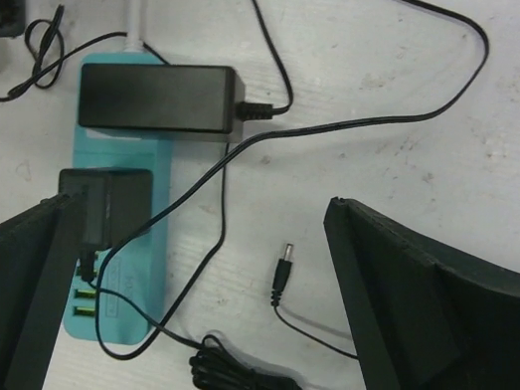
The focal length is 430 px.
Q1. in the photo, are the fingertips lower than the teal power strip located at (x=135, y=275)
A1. no

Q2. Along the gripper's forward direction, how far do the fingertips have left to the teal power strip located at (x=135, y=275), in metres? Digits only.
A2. 0.016

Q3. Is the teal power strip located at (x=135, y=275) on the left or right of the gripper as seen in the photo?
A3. left

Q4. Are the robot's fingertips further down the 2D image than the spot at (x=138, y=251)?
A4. no

